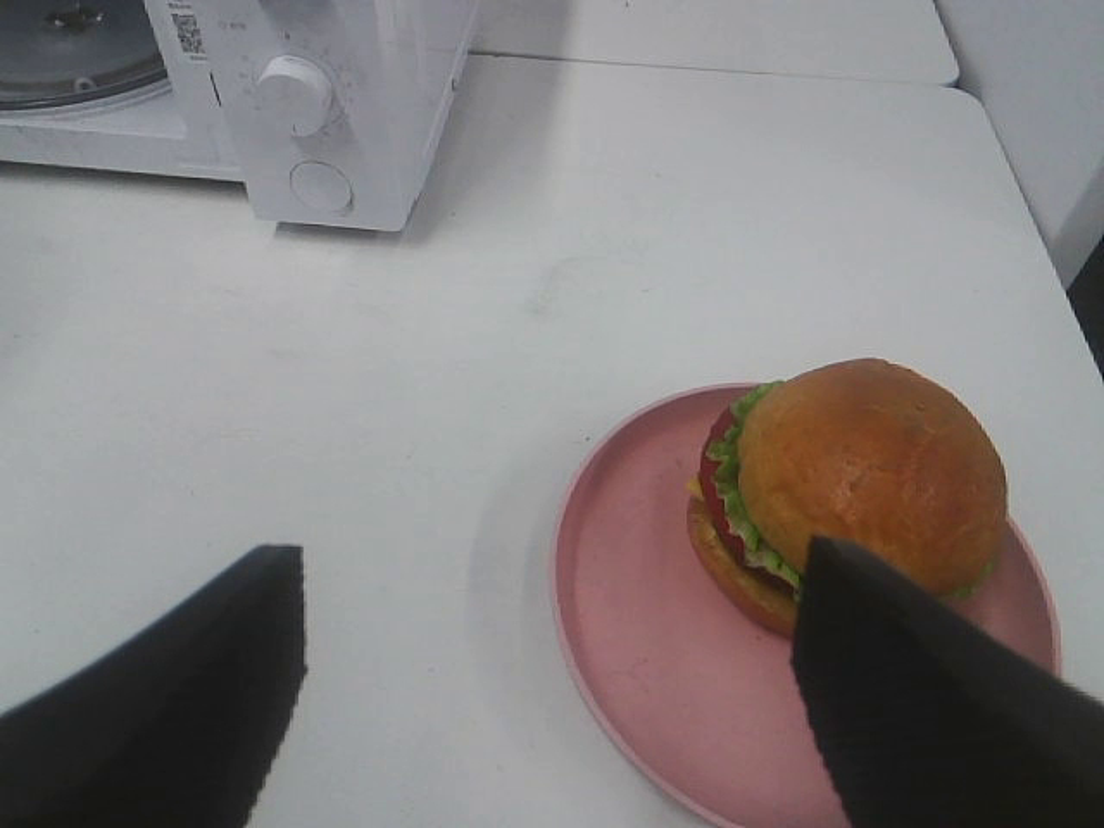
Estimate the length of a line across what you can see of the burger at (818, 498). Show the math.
Real span ≈ 12.5 cm
Endpoints: (689, 526), (1000, 459)
Span in the image = √((1000 − 689)² + (526 − 459)²) = 318 px
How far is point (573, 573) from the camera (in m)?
0.383
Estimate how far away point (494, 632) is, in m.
0.372
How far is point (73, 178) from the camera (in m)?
0.575
